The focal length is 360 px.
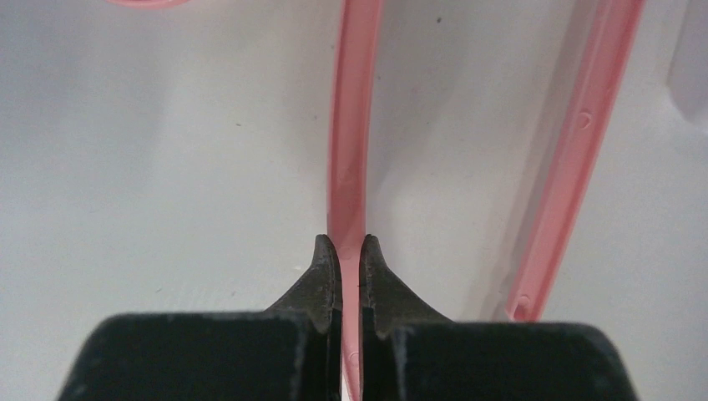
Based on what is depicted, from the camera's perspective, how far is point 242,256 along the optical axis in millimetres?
179

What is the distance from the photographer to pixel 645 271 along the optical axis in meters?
0.18

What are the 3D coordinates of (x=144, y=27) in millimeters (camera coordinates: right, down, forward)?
(-93, -76, 156)

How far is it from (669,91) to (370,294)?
170 millimetres

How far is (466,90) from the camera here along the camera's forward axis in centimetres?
16.2

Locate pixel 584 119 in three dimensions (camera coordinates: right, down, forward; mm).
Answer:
(103, -37, 162)

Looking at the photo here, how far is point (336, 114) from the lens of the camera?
0.16 m

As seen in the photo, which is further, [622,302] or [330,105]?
[622,302]

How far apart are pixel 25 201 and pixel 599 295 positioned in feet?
0.95

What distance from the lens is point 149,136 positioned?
16.6 centimetres

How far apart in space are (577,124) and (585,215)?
0.148ft

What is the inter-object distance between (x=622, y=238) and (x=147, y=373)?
20.9cm

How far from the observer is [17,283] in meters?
0.18

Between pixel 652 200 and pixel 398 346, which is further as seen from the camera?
pixel 652 200

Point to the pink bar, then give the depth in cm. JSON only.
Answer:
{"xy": [351, 125], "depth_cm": 16.3}

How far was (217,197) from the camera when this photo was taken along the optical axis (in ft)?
0.57

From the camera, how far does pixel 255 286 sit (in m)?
0.18
